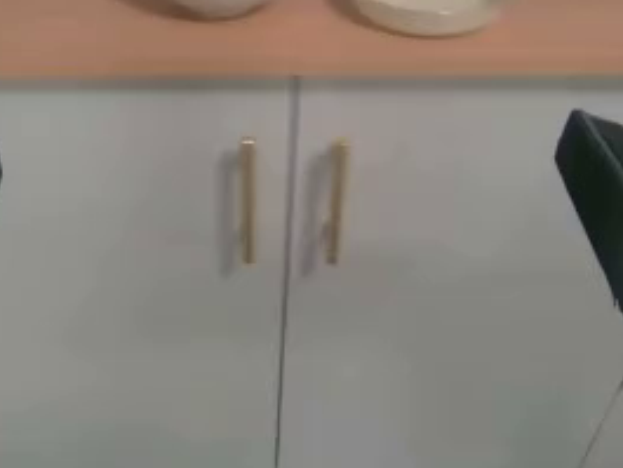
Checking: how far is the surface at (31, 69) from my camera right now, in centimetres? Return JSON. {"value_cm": 55.9}
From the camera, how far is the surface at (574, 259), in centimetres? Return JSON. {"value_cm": 78.1}
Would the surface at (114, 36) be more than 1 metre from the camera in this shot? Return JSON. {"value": false}
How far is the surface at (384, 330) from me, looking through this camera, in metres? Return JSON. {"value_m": 0.833}
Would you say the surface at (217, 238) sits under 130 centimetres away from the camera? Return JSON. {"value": true}
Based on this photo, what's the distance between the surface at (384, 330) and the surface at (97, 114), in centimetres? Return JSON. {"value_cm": 39.0}
